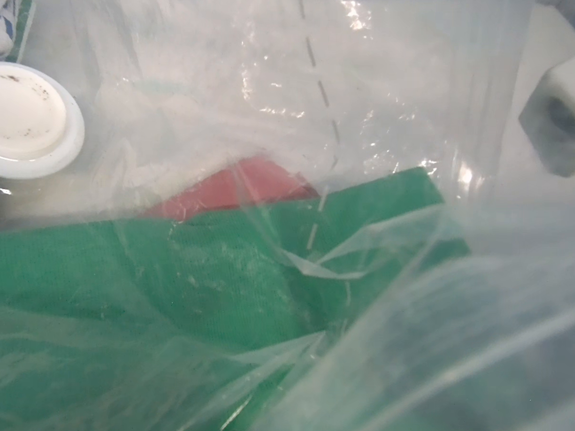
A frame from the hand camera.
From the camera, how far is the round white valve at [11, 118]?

The depth is 121 mm.

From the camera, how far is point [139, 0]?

The depth is 254 mm.

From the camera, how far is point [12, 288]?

The depth is 108 mm.

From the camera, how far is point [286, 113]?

The depth is 247 mm.

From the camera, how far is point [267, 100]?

The depth is 248 mm.

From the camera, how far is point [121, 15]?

The depth is 240 mm.

